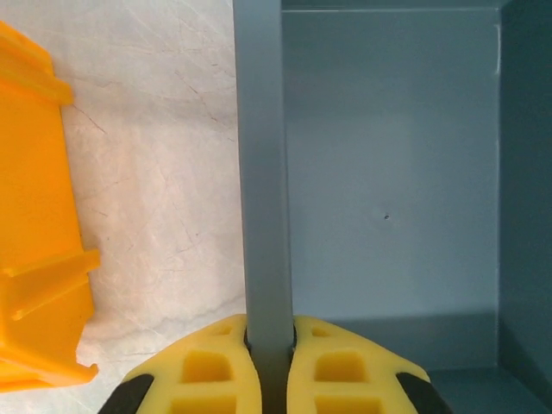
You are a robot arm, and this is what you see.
gripper to the orange-yellow bin @ 34,216 move?? left right up down fwd back
For the jaws to reach the orange-yellow bin @ 34,216, they need to travel 10.6 centimetres left, 0.3 centimetres up and 6.5 centimetres forward.
need to line the fingers up with the grey-blue bin @ 388,172, which way, left or right?
Relative to the gripper, the grey-blue bin @ 388,172 is on the right.
How far is the grey-blue bin @ 388,172 beyond where the jaws currently end, along the gripper axis?
The forward offset of the grey-blue bin @ 388,172 from the gripper's fingertips along the gripper's axis is 10.3 centimetres.
